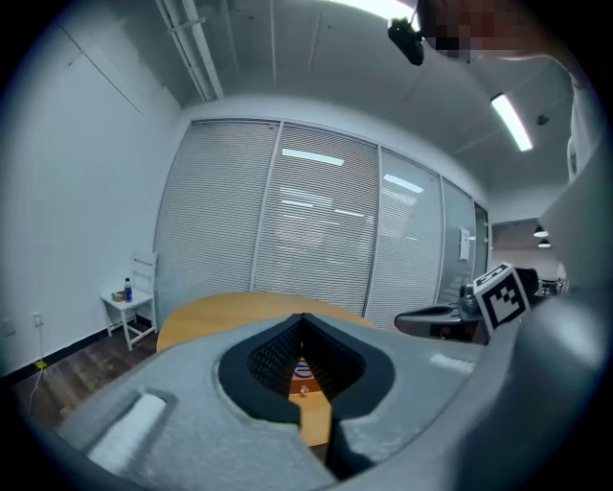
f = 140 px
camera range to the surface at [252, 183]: 1.25 metres
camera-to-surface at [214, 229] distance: 1.19 metres
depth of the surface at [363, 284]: 1.36 metres
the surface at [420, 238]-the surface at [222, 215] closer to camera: the surface at [222, 215]
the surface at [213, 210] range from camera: 1.19 metres
